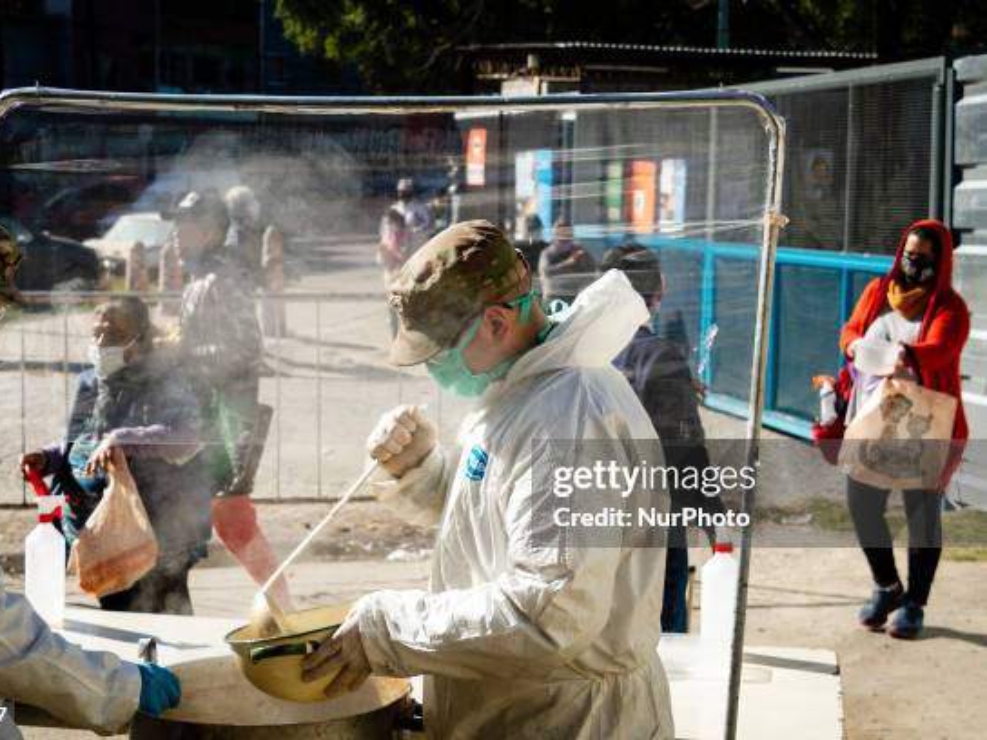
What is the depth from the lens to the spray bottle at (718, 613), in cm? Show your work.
Edge pixels: (722, 550), (714, 674)
Actual size across the line of sight: about 35.7 cm
Size in pixels = sqrt((722 - 714)^2 + (674 - 550)^2) = 124 px
Focal length: about 1440 px
Depth = focal length * actual size / size in pixels = 1440 * 35.7 / 124 = 414.6 cm
